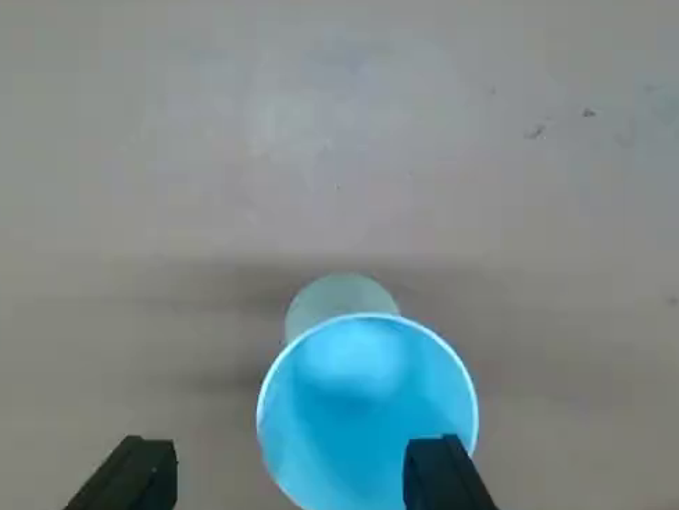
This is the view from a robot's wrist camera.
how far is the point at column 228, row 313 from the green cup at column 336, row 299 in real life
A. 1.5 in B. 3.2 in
B
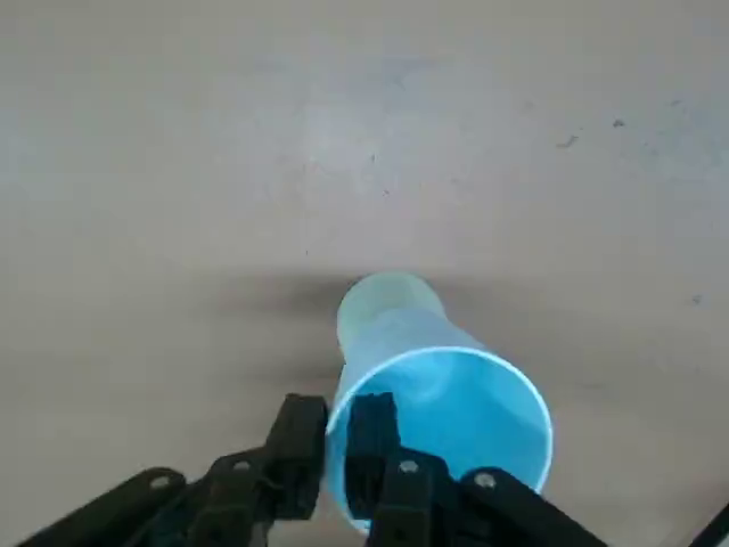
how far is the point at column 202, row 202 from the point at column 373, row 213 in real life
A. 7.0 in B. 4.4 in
B
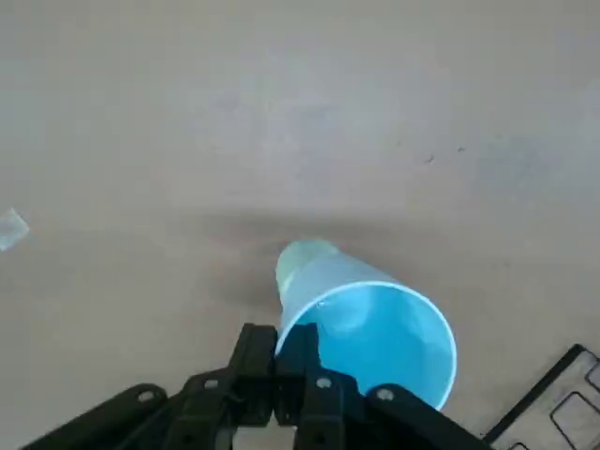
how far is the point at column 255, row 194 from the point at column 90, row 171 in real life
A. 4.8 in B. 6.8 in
B
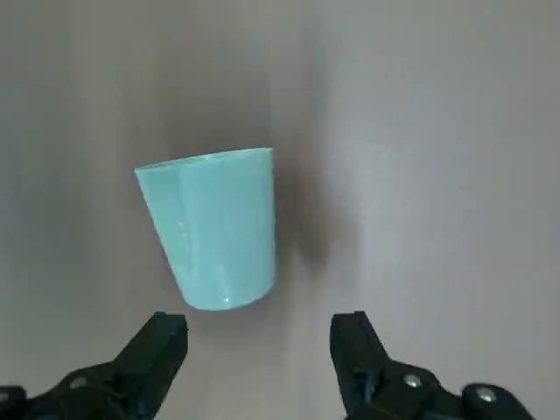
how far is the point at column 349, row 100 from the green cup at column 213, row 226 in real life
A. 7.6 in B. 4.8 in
B
